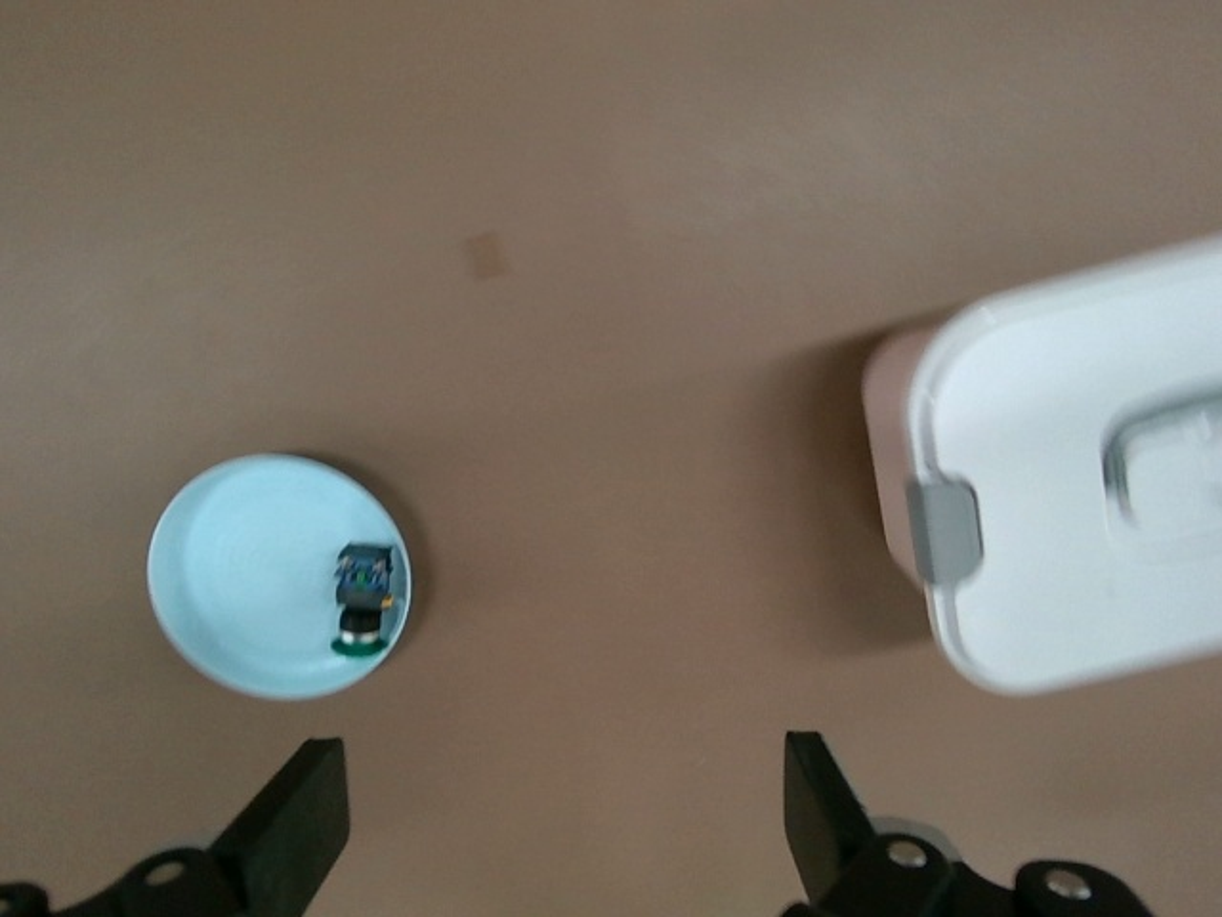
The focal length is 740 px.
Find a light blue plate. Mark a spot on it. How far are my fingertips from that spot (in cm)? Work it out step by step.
Where the fingertips would meet: at (570, 746), depth ≈ 16.4 cm
Light blue plate: at (249, 543), depth ≈ 54.3 cm
Ahead = object depth − fingertip depth = 54.3 − 16.4 = 37.9 cm
Right of the fingertips ≈ -26.1 cm
Down from the fingertips ≈ -0.6 cm
Straight-line distance = √(ahead² + right² + down²) = √(37.9² + (-26.1)² + (-0.6)²) = 46.0 cm
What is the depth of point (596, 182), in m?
0.508
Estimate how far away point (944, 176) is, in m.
0.523
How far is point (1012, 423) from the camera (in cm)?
40.6
